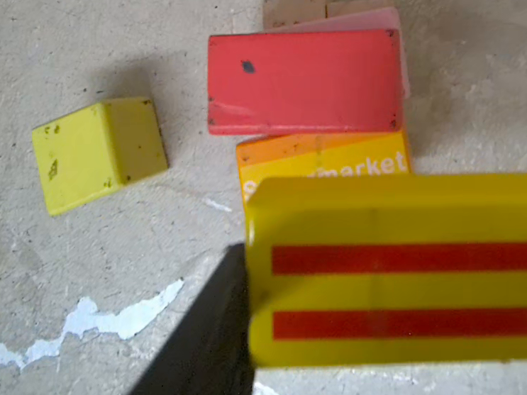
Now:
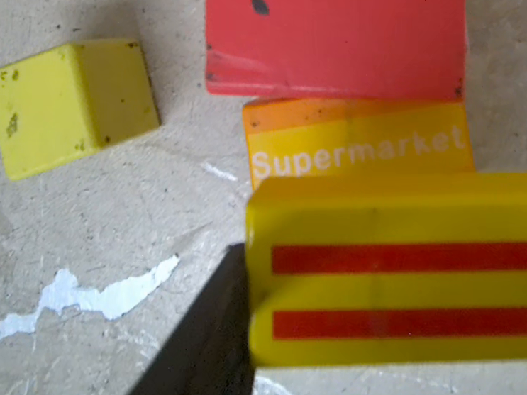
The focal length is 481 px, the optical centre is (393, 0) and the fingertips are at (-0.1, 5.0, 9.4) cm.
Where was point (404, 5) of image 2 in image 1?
[358, 60]
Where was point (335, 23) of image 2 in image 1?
[305, 77]
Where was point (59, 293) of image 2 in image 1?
[81, 319]
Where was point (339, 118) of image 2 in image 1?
[310, 150]
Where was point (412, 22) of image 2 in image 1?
[361, 74]
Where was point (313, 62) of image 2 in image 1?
[289, 107]
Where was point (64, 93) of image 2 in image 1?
[95, 141]
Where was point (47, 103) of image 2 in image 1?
[82, 150]
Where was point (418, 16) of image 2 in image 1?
[365, 69]
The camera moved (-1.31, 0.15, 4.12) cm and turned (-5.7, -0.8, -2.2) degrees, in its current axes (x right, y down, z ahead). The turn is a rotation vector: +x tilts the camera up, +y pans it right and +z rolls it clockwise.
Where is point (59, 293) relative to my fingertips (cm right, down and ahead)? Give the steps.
In image 1: (81, 319)
Lens distortion: small, but non-square pixels can throw off triangulation
Depth by eye ≈ 16.2 cm
Right of the camera ≈ -11.3 cm
Down from the camera ≈ 9.3 cm
From the fingertips = (right, down, depth) − fingertips = (-11.3, 9.3, 16.2) − (-0.1, 5.0, 9.4) = (-11.2, 4.3, 6.8) cm
If I closed now, would that point be between the fingertips? no
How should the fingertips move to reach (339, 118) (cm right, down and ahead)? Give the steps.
In image 1: (310, 150)
Lens distortion: small
Without the rotation = (310, 150) rotated by (5.7, 0.8, 2.2) degrees = (314, 96)
Disparity in x = 314 − 339 = -25 px
Pixels from centre = 314 − 393 = -79 px
Depth = (focal length × move right − pixels from centre × move ahead) ÷ disparity = (481 × (-1.31) − (-79) × 4.12) ÷ (-25) = (-630.11 − (-325.48)) ÷ (-25) = -304.63 ÷ (-25) = 12.2 cm
Right of the camera ≈ -1.4 cm
Down from the camera ≈ 2.8 cm
From the fingertips = (right, down, depth) − fingertips = (-1.4, 2.8, 12.2) − (-0.1, 5.0, 9.4) = (-1.3, -2.2, 2.8) cm
If I closed now, would that point be between the fingertips? no
